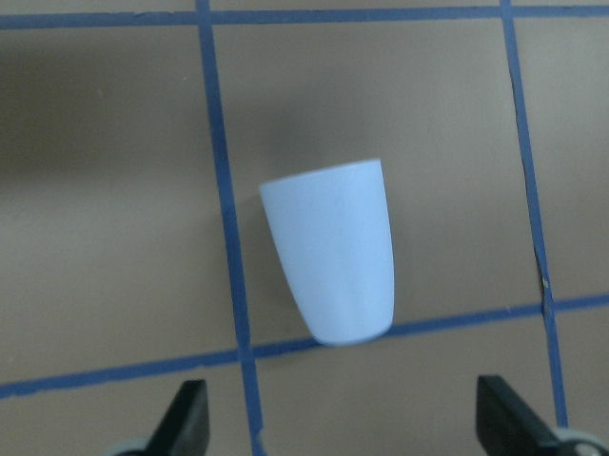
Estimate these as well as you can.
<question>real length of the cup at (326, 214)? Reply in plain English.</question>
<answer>Measured along its longest side, the cup at (326, 214) is about 10.6 cm.</answer>
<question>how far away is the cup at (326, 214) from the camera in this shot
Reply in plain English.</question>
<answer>The camera is separated from the cup at (326, 214) by 24.9 cm.</answer>
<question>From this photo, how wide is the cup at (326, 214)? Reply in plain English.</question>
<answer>The real-world width of the cup at (326, 214) is close to 6.8 cm.</answer>
